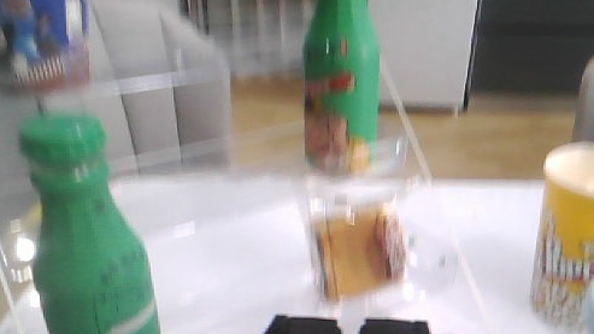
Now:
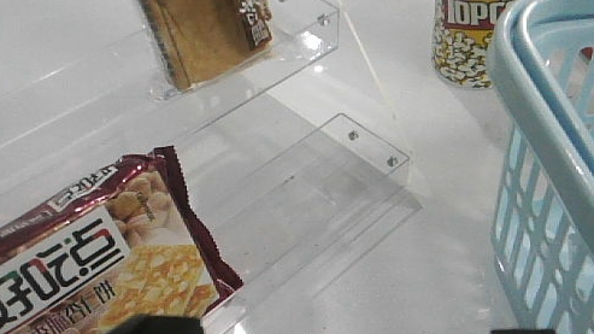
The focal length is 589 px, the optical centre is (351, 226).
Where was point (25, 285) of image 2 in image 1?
out of view
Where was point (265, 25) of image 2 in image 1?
[400, 261]
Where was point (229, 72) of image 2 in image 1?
[369, 293]
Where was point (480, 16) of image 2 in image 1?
[574, 268]
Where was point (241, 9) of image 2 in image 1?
[387, 248]
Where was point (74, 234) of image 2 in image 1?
out of view
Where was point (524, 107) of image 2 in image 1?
out of view
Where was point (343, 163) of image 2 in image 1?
out of view
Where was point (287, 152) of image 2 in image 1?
out of view
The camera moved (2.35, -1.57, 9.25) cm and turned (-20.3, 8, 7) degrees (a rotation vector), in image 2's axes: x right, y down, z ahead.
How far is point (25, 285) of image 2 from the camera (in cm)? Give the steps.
Same point in image 1: out of view, so can't triangulate
Depth ~ 29.6 cm
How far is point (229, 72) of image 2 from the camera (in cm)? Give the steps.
Same point in image 1: (369, 293)
Lens distortion: small
Corrected for the turn = (369, 293) rotated by (20.3, -8, -7) degrees = (280, 84)
Shift in x = 280 - 229 = 51 px
Pixels from centre = 280 - 351 = -71 px
Depth = (focal length * move right - pixels from centre * move ahead) / shift = (589 * 2.35 - (-71) * 9.25) / 51 = (1384.15 - (-656.75)) / 51 = 2040.9 / 51 = 40.0 cm
